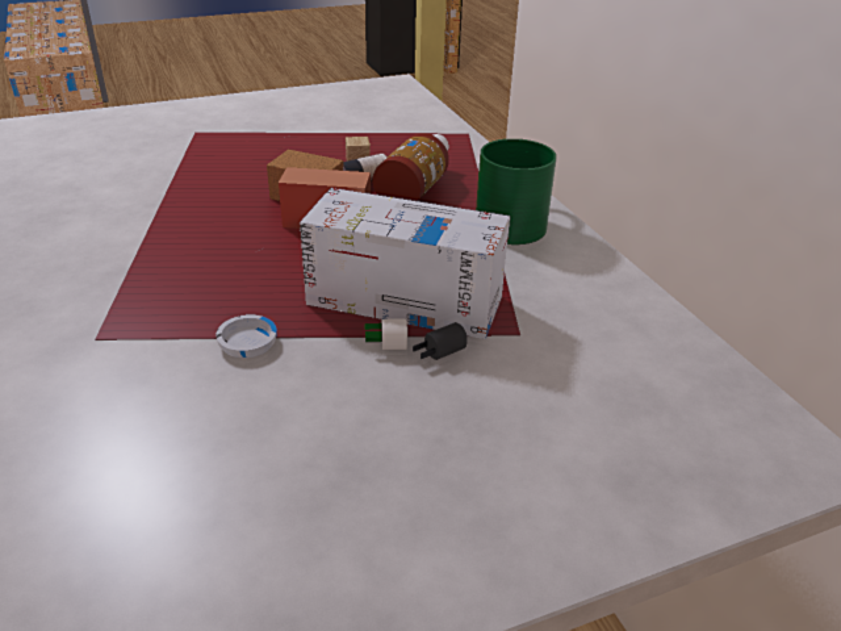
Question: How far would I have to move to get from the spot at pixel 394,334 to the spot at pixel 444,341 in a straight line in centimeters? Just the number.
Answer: 5

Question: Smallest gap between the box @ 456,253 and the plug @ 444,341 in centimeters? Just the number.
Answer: 1

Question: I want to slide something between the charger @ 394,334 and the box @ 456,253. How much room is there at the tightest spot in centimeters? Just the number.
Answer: 2

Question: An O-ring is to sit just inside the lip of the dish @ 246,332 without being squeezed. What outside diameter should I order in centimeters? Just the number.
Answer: 5

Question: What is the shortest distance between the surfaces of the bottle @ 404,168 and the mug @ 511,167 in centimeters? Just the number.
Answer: 7

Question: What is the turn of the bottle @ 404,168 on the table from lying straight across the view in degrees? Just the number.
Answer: 67

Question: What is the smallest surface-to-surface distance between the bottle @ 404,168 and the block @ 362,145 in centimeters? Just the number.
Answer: 5

